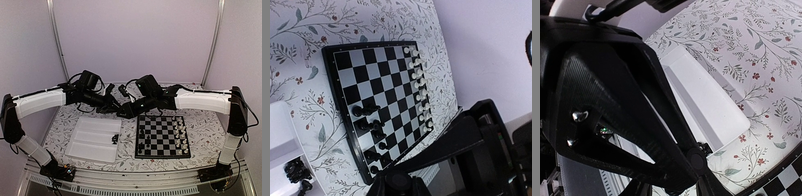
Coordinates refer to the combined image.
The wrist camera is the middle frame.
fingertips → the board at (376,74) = 0.25 meters
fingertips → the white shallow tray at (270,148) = 0.20 meters
